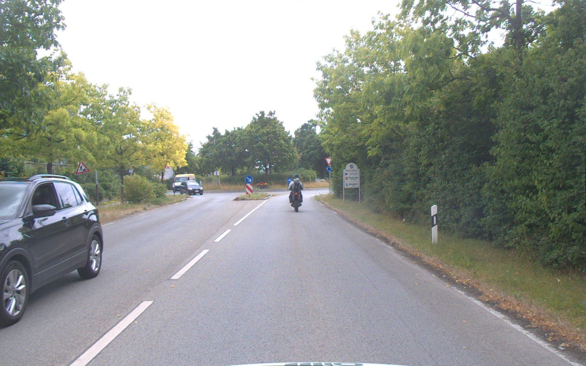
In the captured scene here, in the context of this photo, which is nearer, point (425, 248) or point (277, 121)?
point (425, 248)

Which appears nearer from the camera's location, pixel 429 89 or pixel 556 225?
pixel 556 225

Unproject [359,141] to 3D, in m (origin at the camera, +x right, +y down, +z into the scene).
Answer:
(3.46, -2.08, 27.65)

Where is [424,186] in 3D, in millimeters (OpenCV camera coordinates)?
(4156, 189, 16209)

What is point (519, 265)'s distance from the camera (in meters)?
8.64

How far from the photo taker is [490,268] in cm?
836

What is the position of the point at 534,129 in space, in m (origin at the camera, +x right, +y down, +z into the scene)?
(4.18, -0.85, 8.72)

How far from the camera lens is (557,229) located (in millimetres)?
8361

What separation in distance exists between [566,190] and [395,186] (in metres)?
10.9

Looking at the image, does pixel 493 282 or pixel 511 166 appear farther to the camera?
pixel 511 166

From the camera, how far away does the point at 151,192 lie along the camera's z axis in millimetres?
33438

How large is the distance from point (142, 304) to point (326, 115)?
675 inches

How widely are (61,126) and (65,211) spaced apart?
13.1 meters

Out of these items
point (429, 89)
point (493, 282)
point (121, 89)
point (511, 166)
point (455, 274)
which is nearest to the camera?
point (493, 282)

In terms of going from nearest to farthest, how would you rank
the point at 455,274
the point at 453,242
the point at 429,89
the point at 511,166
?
1. the point at 455,274
2. the point at 511,166
3. the point at 453,242
4. the point at 429,89

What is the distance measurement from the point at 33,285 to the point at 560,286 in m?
7.07

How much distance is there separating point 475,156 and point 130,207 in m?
21.1

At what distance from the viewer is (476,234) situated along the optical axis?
12.3 meters

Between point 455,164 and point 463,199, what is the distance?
1016mm

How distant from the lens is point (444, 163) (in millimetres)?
13509

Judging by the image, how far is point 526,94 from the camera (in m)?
8.78

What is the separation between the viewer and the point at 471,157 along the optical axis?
11.9 m

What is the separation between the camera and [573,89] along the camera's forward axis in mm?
7591
